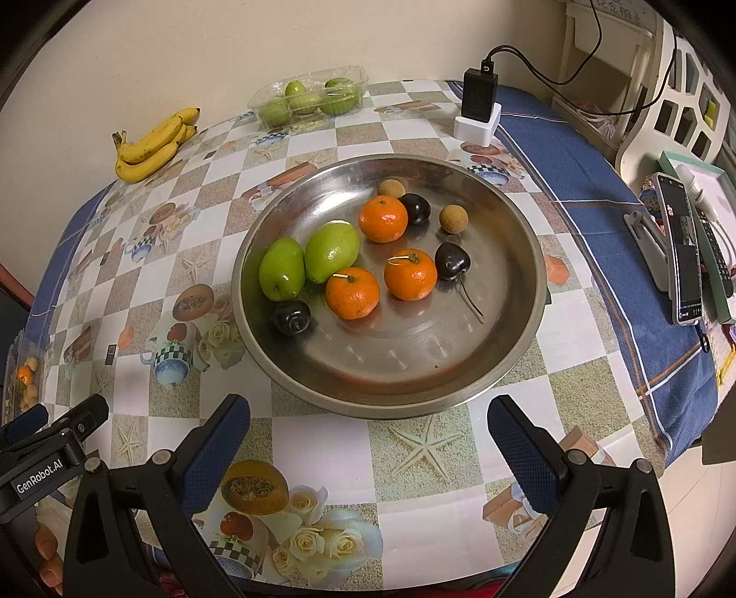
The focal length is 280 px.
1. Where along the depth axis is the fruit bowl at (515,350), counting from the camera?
15.1 cm
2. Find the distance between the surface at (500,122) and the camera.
32.4 cm
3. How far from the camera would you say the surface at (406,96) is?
37.6 cm
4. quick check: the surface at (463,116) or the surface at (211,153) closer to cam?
the surface at (463,116)
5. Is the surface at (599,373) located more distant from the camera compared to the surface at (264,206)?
no
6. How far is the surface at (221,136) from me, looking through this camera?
39.5 cm
